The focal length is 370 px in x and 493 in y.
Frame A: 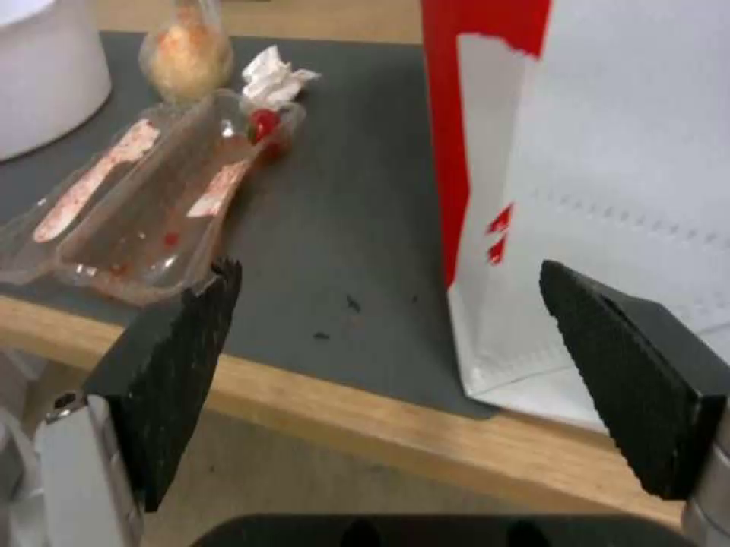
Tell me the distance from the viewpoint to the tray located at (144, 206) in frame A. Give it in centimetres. I'd say 29.7 cm.
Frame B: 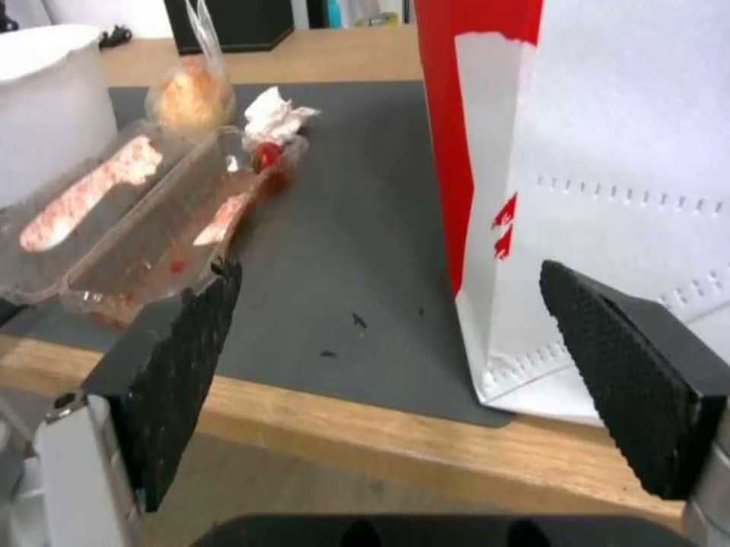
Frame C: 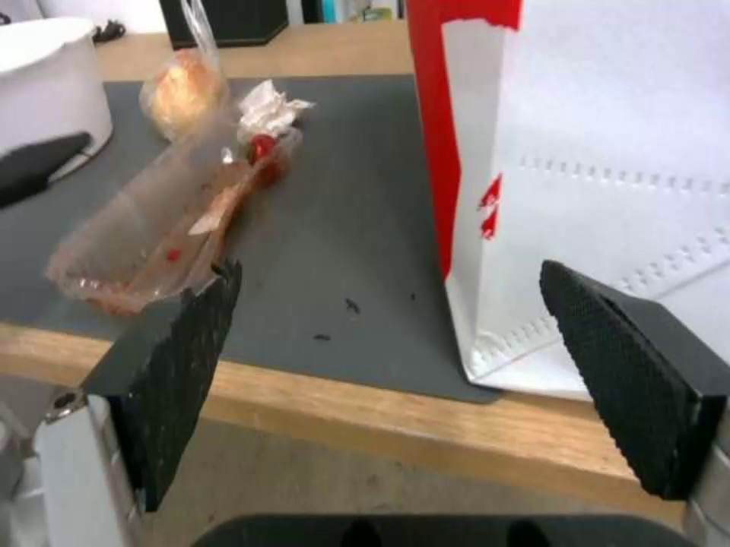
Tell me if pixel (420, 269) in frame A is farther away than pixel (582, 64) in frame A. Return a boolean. true
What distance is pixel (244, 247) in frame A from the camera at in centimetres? Pixel (244, 247) in frame A sits about 28.4 cm away.
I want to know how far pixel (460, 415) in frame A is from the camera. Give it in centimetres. I'd estimate 19.7 cm.
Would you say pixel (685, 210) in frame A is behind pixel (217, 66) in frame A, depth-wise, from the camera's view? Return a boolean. false
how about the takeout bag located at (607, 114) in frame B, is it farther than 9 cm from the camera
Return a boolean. true
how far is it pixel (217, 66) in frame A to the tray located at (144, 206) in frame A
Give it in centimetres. 19.5 cm or so.
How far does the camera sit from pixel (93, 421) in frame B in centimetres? About 6.8 cm from the camera.
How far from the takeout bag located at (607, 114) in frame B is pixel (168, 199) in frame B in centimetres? Just about 32.2 cm.
